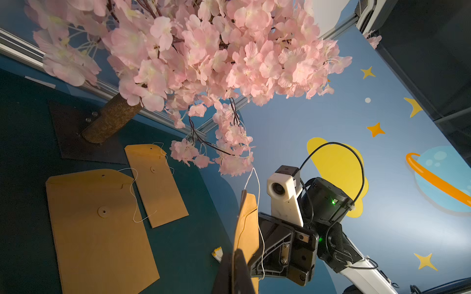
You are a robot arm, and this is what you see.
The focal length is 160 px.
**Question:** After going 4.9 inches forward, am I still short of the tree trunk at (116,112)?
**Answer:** Yes.

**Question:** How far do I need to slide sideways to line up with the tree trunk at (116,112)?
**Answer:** Roughly 24.9 centimeters left.

